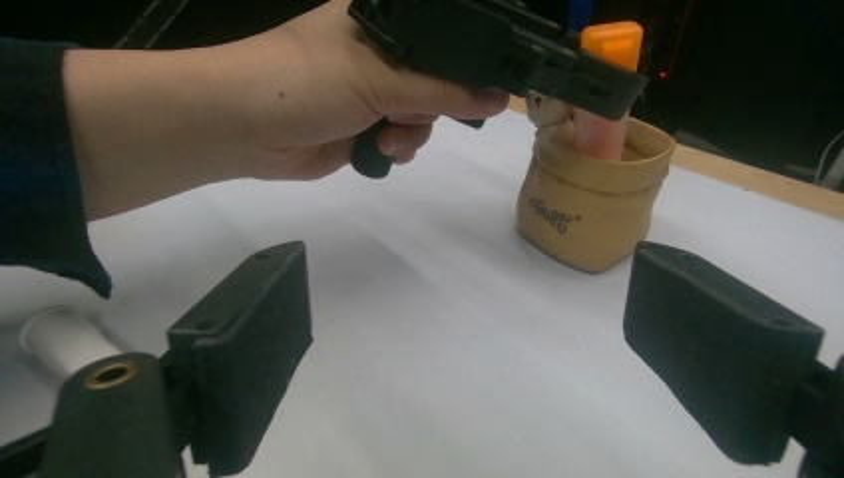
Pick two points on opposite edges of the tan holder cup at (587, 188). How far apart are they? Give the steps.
True size: about 7.5 cm
Opposite edges: (528, 170), (652, 208)
Apparent size = sqrt((652 - 528)^2 + (208 - 170)^2) = 130 px
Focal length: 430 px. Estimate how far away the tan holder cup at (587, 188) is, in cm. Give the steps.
Depth = focal length * true size / apparent size = 430 * 7.5 / 130 = 24.8 cm
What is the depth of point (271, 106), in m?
0.17
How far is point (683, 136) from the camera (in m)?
1.80
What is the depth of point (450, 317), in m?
0.24
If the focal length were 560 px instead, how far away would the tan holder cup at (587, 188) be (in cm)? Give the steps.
Depth = focal length * true size / apparent size = 560 * 7.5 / 130 = 32.3 cm
